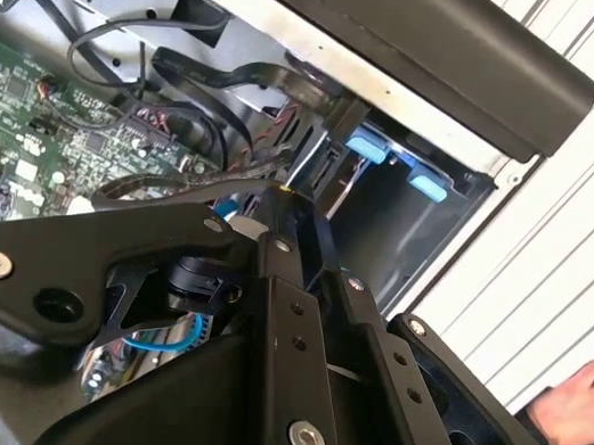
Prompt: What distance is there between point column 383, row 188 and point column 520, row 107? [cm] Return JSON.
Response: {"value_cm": 12.4}

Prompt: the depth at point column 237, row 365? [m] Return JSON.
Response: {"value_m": 0.081}

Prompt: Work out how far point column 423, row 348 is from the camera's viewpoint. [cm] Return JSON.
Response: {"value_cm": 11.2}

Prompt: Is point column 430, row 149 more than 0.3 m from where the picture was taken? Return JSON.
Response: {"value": false}

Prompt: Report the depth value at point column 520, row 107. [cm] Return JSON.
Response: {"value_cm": 16.5}

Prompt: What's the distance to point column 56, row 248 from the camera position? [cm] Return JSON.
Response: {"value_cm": 7.7}

